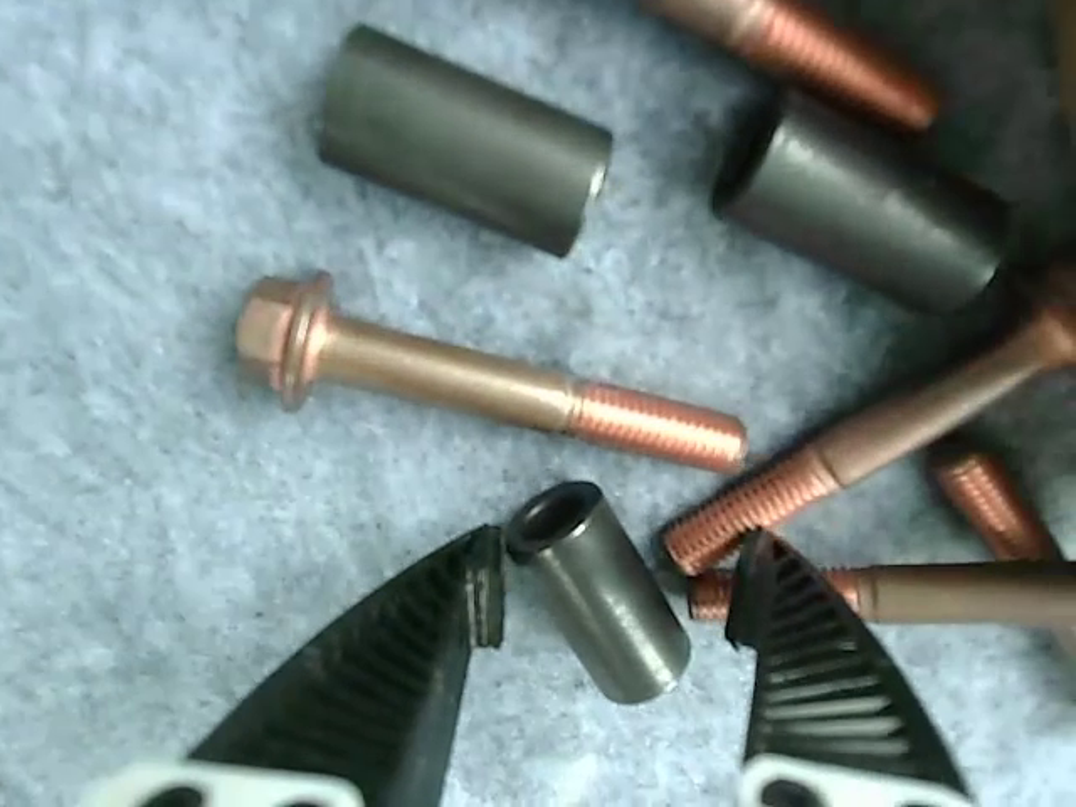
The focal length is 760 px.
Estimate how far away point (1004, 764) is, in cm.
14.3
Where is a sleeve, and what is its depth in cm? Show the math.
Position in the image: (597, 590)
Endpoints: (538, 496), (663, 692)
Size in the image = √((663 - 538)² + (692 - 496)²) = 232 px
Real size ≈ 3.6 cm
Distance = focal length × real size / size in the image = 760 × 3.6 / 232 = 11.8 cm
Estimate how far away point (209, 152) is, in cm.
10.3
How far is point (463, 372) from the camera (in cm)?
10.6
